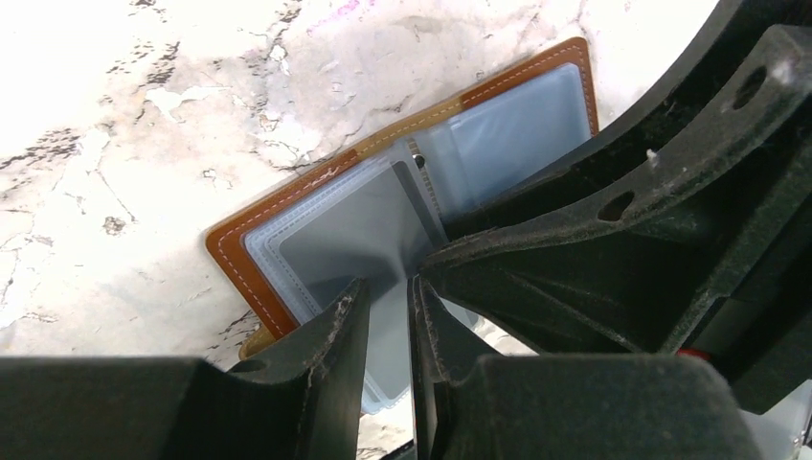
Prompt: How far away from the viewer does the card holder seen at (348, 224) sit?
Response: Around 148mm.

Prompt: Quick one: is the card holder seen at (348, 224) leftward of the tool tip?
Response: Yes

